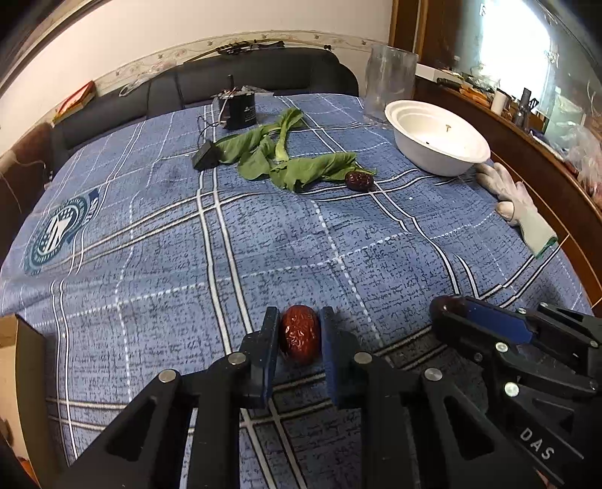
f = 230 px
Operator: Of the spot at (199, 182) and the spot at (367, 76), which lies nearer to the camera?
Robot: The spot at (199, 182).
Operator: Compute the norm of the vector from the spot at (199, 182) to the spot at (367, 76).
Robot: Around 327 mm.
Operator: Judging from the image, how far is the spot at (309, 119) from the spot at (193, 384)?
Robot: Around 370 mm.
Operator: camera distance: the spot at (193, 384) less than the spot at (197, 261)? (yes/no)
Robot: Yes.
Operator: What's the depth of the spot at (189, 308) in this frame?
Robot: Around 127 mm.
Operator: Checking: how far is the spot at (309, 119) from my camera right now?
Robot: Around 326 mm.
